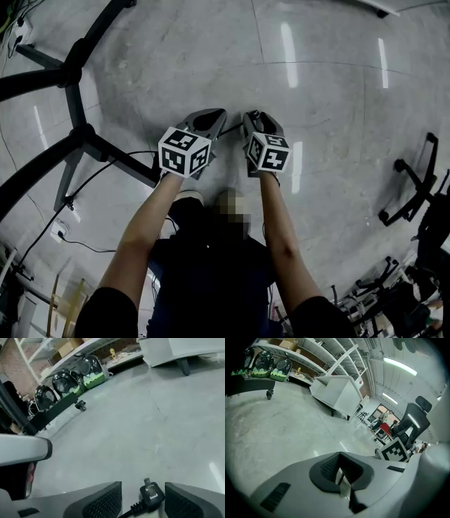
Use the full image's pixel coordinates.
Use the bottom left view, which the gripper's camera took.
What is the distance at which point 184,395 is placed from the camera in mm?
222

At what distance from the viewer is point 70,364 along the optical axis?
5.142 ft

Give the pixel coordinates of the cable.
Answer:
[149, 495]

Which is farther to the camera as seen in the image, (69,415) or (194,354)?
(69,415)

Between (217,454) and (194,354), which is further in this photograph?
(194,354)

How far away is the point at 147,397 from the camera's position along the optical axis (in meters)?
0.316

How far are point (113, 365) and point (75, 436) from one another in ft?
4.371

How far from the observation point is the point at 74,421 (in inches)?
20.77

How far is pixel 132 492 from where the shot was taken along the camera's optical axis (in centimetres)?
11.8

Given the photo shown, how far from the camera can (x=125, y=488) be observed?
12.7cm

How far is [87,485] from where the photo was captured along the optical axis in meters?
0.169

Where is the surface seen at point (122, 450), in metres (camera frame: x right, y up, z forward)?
(0.019, -0.043, 0.187)

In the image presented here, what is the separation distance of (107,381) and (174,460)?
128.5cm

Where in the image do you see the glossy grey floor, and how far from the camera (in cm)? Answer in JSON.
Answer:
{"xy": [211, 422], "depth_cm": 11.7}

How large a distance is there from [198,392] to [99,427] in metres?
0.304

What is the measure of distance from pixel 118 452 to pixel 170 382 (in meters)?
0.351

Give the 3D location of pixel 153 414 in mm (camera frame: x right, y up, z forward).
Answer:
(96, 33, 222)

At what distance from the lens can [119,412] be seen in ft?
1.066

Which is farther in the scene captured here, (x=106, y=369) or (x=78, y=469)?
(x=106, y=369)
